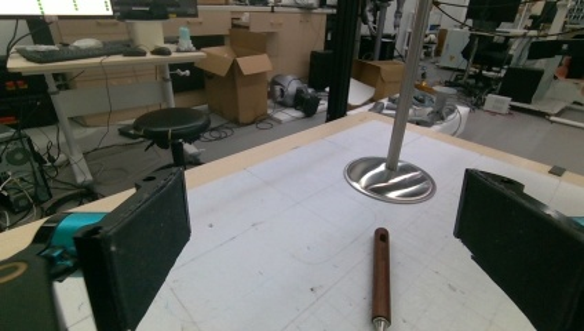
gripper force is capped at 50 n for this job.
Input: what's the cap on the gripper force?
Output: 50 n
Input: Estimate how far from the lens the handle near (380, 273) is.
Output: That's 302 millimetres.
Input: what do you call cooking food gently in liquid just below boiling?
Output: simmering
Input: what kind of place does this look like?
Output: a cluttered lab or workshop
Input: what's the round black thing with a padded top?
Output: it's a stool.
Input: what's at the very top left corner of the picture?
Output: it's a computer screen that's switched on.
